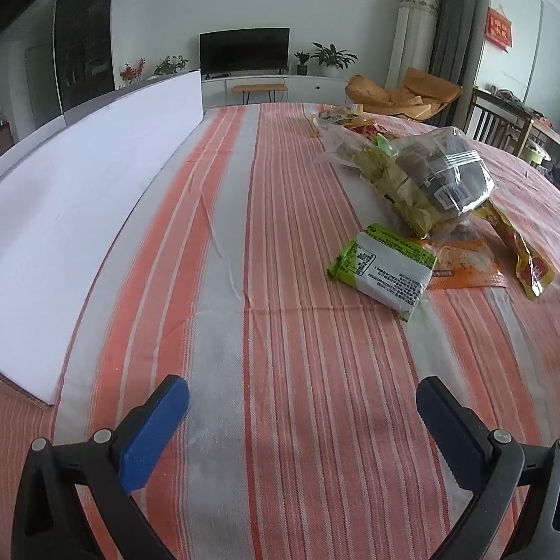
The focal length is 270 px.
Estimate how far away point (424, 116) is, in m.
1.396
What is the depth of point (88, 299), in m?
0.133
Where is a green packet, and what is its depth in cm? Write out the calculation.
Pixel: (384, 265)
Edge pixels: (346, 244), (423, 290)
Span in the image = √((423 - 346)² + (290 - 244)²) = 90 px
True span ≈ 5.1 cm
Distance = focal length × true span / span in the image = 270 × 5.1 / 90 = 15.3 cm
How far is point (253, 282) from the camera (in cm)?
15.0
